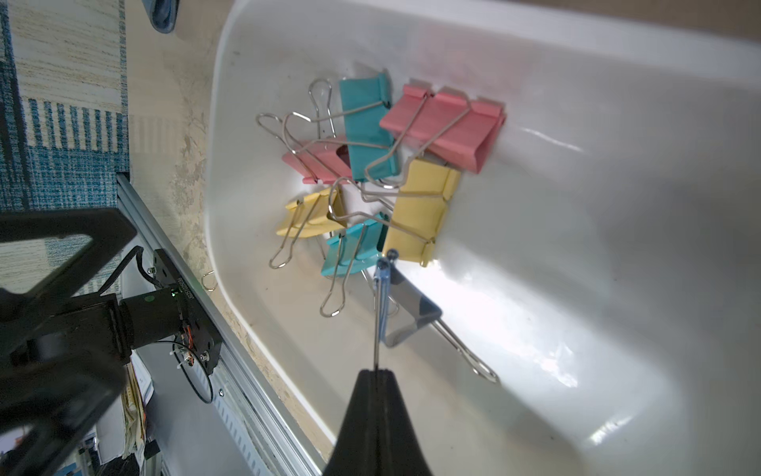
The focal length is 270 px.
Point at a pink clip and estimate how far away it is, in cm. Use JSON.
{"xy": [463, 144], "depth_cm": 11.5}
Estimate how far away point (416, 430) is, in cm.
13.9
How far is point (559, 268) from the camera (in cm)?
11.7
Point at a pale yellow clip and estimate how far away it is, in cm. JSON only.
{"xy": [318, 225], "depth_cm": 17.7}
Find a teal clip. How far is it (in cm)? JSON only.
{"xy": [368, 252], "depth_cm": 16.2}
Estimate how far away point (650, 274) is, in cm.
10.0
